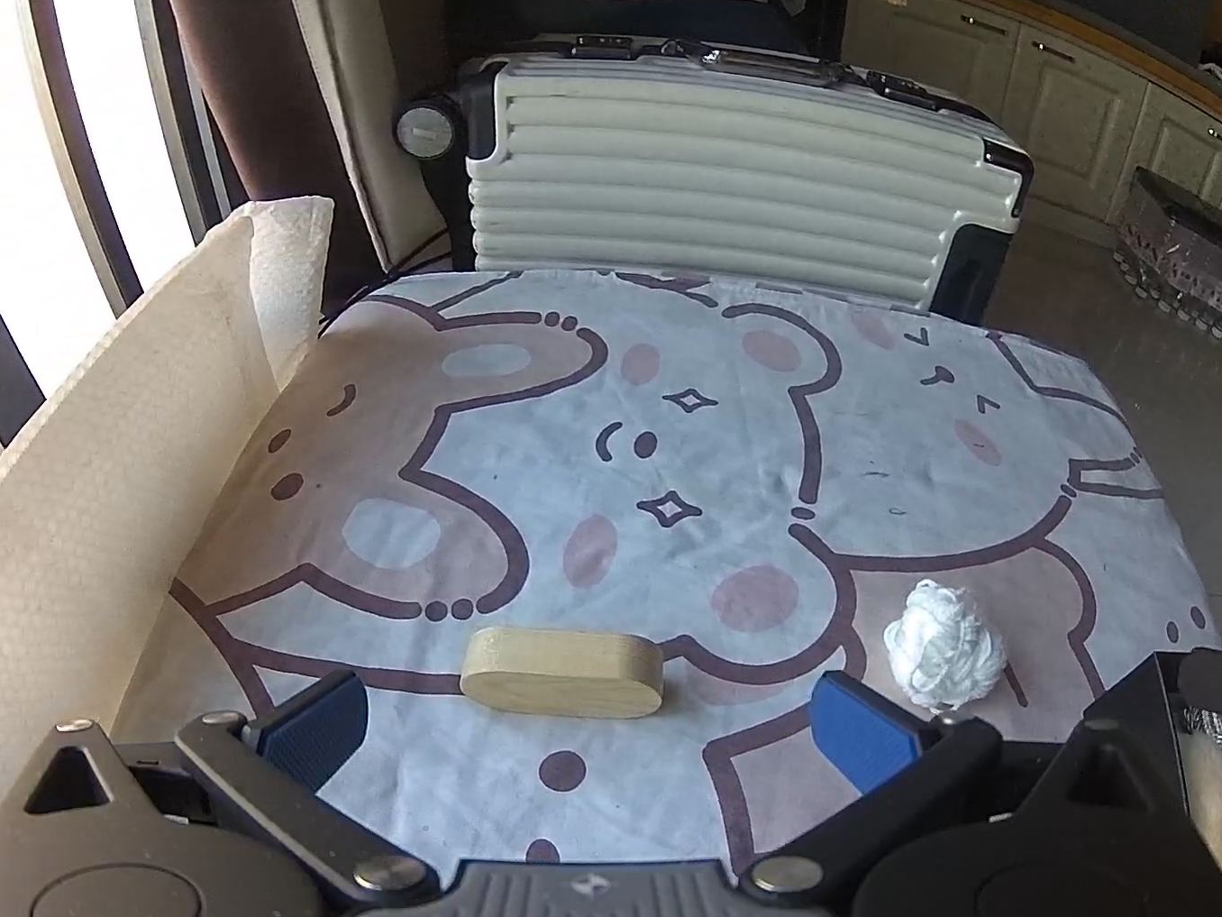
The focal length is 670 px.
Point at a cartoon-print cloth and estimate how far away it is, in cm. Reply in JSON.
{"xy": [727, 470], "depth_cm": 41.3}
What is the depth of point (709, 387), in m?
0.47
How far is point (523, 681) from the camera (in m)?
0.29
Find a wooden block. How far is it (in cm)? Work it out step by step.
Location: (517, 670)
Endpoints: (462, 666), (662, 679)
Size in pixels = √((662 − 462)² + (679 − 666)²) = 200 px
True size ≈ 8.8 cm
Depth = focal length × true size ÷ size in pixels = 670 × 8.8 ÷ 200 = 29.5 cm
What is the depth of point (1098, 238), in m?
1.11
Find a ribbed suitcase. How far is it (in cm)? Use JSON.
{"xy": [692, 157], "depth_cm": 46.7}
